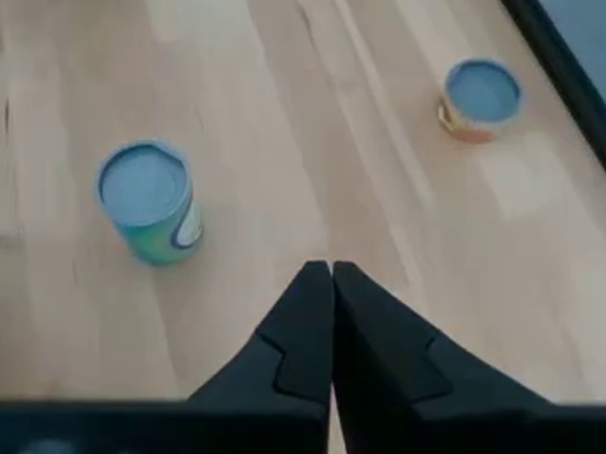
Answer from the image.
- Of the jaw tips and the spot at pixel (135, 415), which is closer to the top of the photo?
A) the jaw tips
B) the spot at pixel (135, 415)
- A)
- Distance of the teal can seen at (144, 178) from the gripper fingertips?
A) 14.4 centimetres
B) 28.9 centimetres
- B)
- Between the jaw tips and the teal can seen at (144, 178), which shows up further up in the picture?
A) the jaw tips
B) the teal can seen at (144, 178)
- B)
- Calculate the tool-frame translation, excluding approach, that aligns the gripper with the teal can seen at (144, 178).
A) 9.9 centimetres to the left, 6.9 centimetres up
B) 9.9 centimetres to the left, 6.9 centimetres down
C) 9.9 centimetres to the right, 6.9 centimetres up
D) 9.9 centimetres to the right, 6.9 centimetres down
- B)
